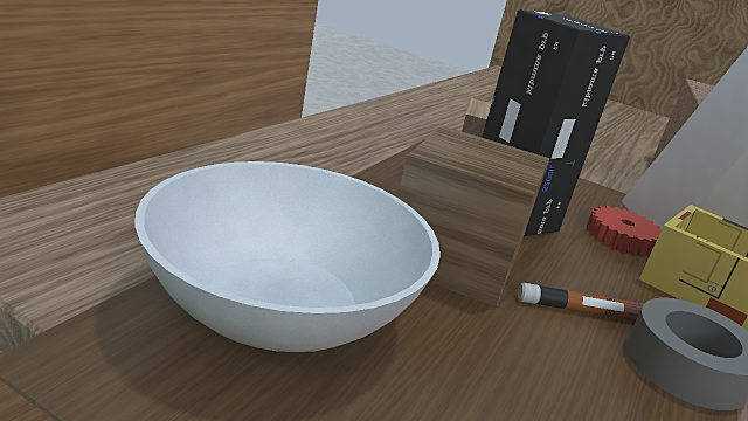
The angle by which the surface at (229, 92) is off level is 90°.
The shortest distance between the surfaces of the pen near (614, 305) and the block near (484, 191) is 0.007 m.
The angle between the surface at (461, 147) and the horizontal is 0°.
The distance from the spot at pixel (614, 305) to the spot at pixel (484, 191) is 0.090 m.
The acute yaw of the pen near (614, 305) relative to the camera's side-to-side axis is 1°.
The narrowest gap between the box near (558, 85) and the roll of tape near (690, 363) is 0.089 m.
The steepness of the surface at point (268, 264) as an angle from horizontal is 3°.
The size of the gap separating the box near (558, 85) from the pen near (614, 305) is 0.060 m.
